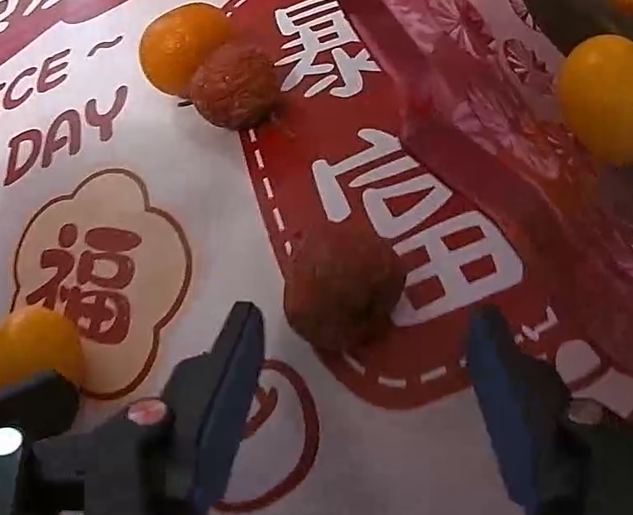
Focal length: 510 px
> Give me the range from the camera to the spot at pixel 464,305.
13.5 cm
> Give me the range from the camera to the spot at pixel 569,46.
13.3 cm
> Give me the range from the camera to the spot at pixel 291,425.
13.1 cm
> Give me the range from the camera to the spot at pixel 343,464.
12.3 cm
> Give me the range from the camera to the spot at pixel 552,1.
12.9 cm
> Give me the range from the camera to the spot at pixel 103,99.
20.8 cm
